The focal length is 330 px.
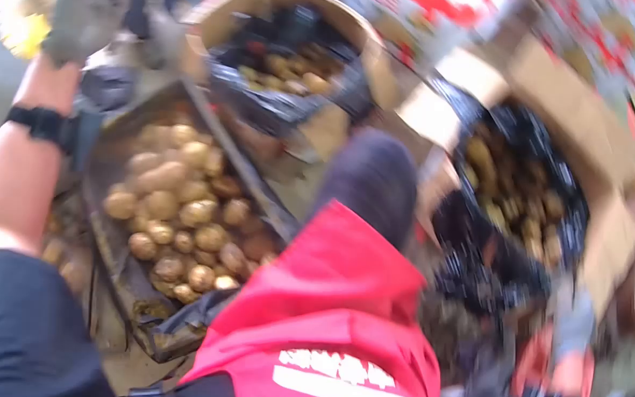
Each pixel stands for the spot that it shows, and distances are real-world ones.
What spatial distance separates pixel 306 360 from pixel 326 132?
0.520 meters

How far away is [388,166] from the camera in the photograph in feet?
1.440

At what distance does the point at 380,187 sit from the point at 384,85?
453mm

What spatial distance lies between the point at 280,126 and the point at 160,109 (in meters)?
0.457

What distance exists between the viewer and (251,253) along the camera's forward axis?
2.707 feet

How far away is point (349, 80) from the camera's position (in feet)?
2.529

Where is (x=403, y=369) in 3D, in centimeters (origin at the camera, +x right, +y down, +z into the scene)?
(12.2, 23.0, 39.6)

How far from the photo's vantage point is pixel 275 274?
0.471m

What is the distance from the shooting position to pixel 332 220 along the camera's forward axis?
43.7 centimetres

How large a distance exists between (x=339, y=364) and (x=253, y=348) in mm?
112

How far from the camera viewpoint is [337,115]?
2.428 ft

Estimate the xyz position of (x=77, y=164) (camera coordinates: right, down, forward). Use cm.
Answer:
(-25.4, -3.6, 28.4)

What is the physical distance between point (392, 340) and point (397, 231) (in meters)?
0.151

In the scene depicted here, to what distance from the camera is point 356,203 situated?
439 mm

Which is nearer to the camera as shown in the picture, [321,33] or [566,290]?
[566,290]

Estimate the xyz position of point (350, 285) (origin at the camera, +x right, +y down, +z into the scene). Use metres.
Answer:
(0.047, 0.121, 0.452)

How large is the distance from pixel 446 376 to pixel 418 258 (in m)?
0.342

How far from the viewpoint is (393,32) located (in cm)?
101.4

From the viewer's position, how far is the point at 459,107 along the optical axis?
0.692 metres
